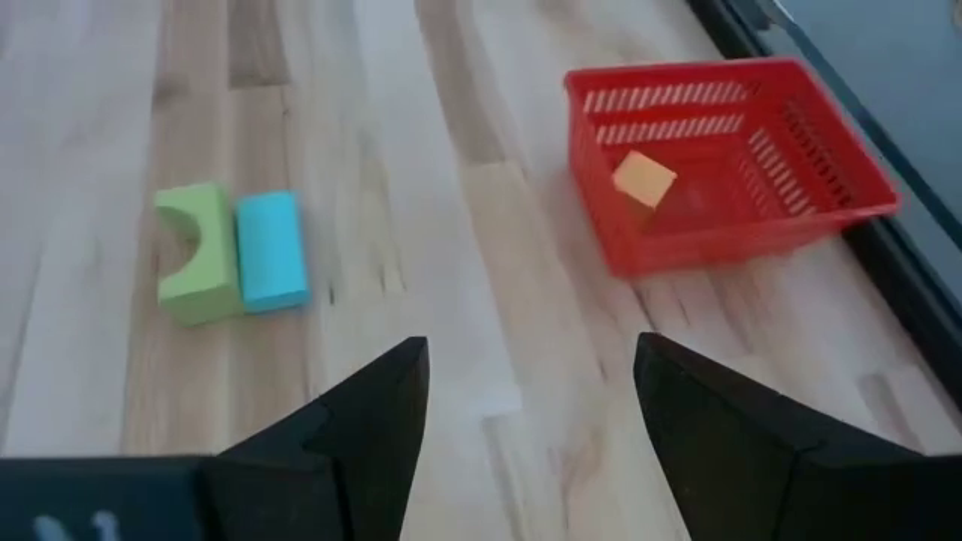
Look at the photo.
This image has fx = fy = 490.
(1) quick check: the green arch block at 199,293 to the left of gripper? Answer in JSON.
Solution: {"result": true}
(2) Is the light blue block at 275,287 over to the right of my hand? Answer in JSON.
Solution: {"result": false}
